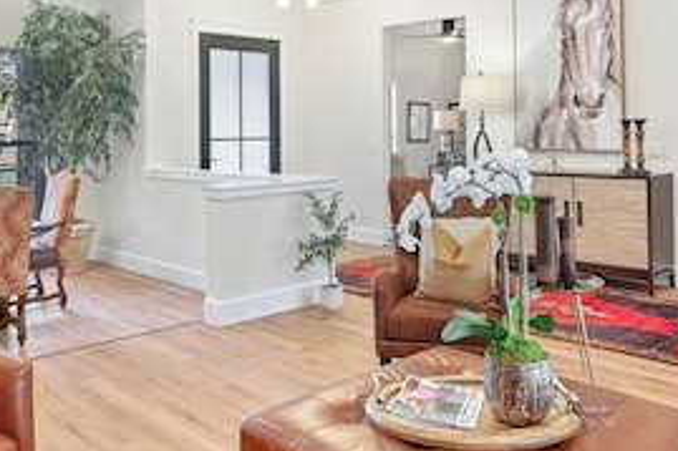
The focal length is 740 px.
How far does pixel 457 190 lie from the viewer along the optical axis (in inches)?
90.6

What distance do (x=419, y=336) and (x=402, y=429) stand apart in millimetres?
1462

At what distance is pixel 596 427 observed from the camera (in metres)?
2.20

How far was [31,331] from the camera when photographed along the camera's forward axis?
4.81 meters

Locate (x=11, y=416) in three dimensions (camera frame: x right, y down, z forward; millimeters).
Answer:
(-934, 530, 2129)

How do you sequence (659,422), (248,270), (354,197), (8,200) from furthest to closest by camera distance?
(354,197) → (248,270) → (8,200) → (659,422)

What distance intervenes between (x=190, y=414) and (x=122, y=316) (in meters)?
1.87

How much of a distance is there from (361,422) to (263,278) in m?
2.96

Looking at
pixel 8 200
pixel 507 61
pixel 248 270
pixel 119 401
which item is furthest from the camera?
pixel 507 61

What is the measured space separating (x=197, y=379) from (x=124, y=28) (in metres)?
4.02

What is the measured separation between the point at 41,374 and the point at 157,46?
3.44 metres

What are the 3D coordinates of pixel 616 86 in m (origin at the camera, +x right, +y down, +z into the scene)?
(2.20, -1.14, 5.91)

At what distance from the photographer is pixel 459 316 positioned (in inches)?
85.1

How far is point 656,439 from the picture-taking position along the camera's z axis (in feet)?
6.99

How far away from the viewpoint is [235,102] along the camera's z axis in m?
7.36

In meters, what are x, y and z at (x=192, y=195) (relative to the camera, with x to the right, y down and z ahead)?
(-1.18, -0.27, 5.83)

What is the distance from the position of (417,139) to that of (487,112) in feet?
8.18

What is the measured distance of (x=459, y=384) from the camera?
97.3 inches

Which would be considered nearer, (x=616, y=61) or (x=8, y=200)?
(x=8, y=200)

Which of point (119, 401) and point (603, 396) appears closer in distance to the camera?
point (603, 396)

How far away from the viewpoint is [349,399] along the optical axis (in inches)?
93.2

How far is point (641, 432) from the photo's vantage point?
2169 millimetres
